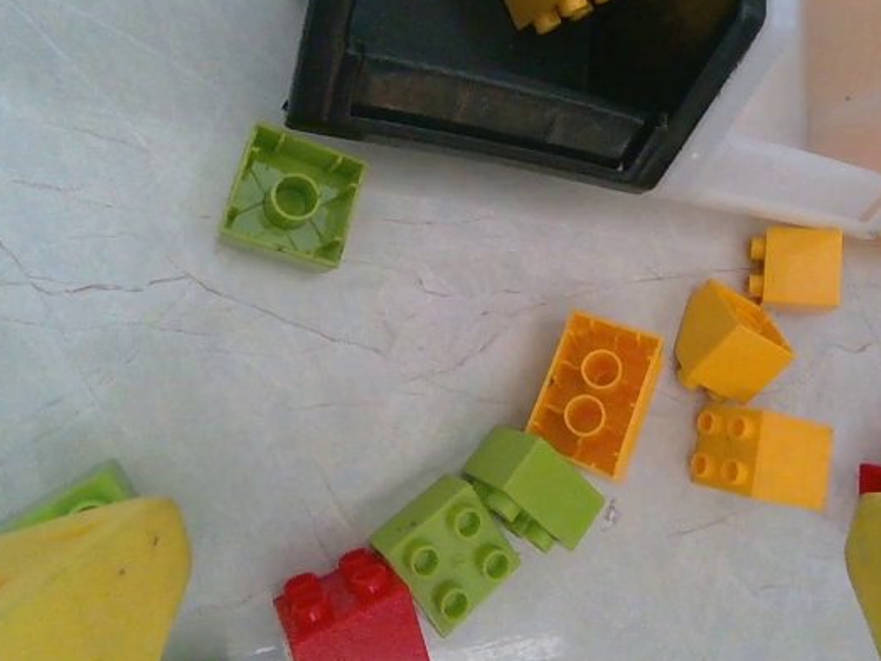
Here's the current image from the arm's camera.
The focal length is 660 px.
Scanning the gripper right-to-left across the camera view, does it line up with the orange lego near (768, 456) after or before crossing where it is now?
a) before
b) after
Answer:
a
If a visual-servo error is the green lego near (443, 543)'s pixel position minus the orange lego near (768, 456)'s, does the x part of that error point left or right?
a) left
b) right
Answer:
a
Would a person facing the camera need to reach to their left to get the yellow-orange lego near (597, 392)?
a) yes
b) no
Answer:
a
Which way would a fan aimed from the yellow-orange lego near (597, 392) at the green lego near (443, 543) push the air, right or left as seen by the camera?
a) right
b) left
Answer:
b
